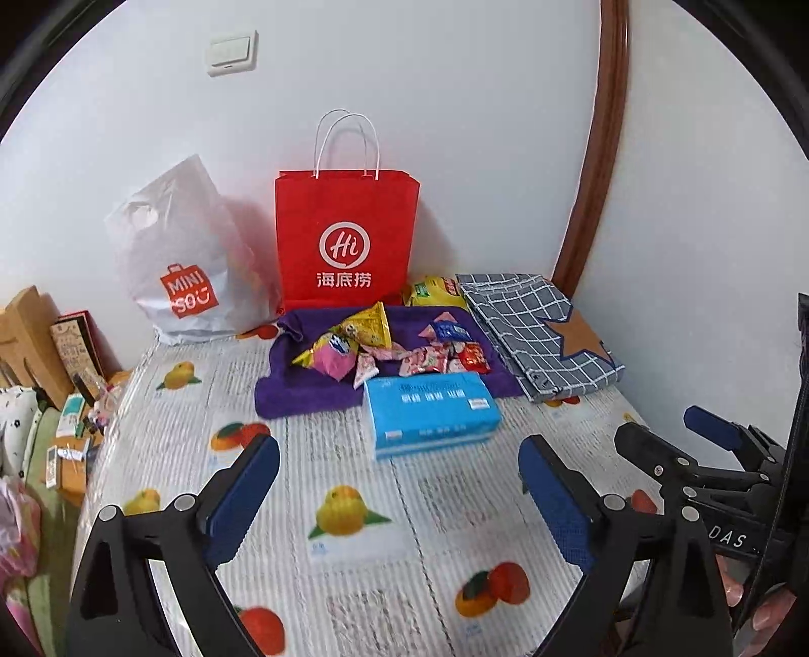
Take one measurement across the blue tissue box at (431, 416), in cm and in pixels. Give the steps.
True size ≈ 9.3 cm
Opposite edges: (424, 374), (437, 448)
Size in pixels = √((437 - 424)² + (448 - 374)²) = 75 px
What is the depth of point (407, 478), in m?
0.338
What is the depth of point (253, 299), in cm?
49.7
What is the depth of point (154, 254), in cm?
35.1
